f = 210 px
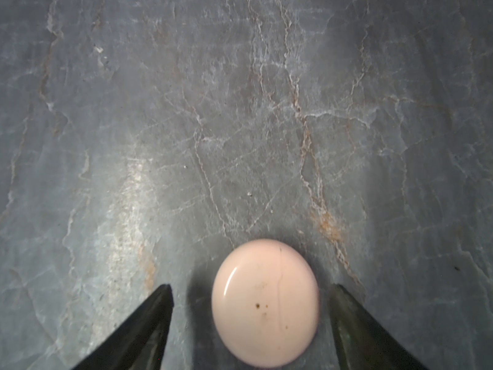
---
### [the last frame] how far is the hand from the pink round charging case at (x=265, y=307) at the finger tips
0.009 meters.

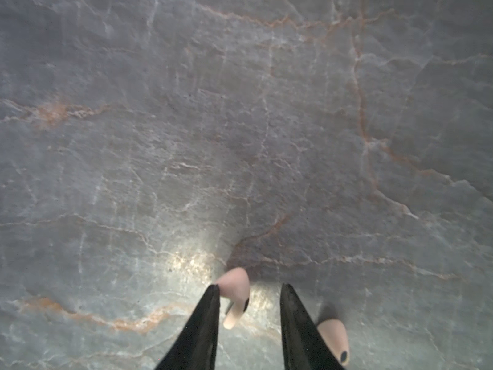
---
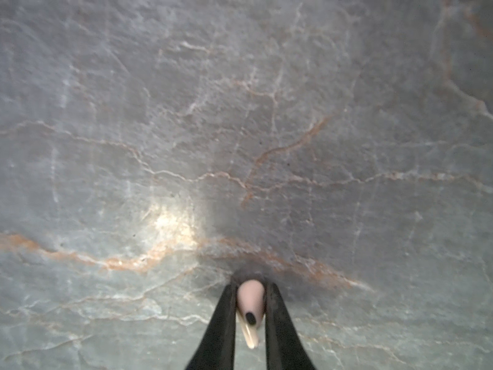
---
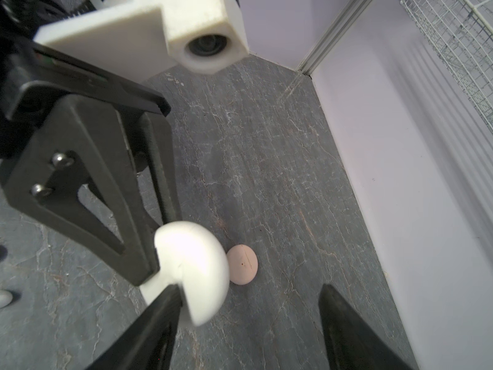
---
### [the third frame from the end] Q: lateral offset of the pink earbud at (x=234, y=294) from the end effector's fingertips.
Left 0.007 meters.

